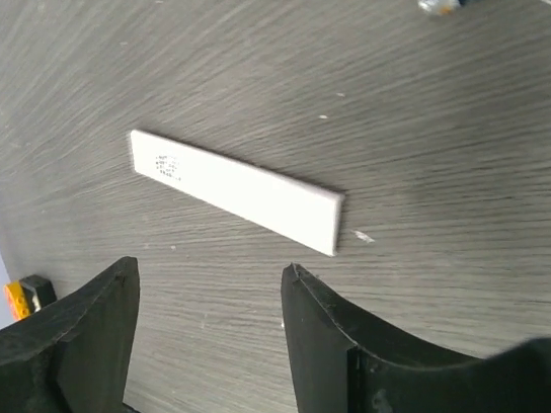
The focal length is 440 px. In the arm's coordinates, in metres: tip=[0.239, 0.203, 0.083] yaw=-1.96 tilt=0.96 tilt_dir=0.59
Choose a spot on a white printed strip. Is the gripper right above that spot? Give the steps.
White printed strip: at (292, 207)
Going straight down, the gripper lands at: (326, 224)
Gap right in the picture ≈ -0.020 m
Gap up in the picture ≈ 0.003 m
Picture right, in the arm's axes = (cos(yaw), sin(yaw)) = (cos(-1.96), sin(-1.96)) = (-0.379, -0.925)
Picture up, in the arm's axes = (-sin(yaw), cos(yaw)) = (0.925, -0.379)
Move = gap right * picture right + gap up * picture up = -0.020 * (-0.379, -0.925) + 0.003 * (0.925, -0.379) = (0.010, 0.017) m
New position = tip + move = (0.239, 0.203) + (0.010, 0.017) = (0.249, 0.220) m
Length of the move = sqrt(0.010^2 + 0.017^2) = 0.01972 m
Lined up (within 0.02 m)? 0.01972 < 0.02, so yes
